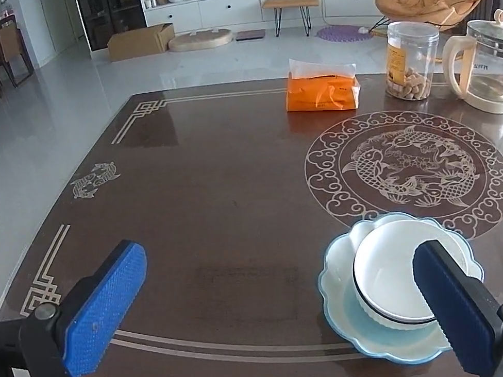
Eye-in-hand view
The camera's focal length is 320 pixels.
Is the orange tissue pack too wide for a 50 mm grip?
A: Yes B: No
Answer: A: Yes
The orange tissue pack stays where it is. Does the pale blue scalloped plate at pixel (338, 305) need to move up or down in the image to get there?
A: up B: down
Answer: A: up
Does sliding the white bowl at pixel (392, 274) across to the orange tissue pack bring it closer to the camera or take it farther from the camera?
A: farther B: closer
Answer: A: farther
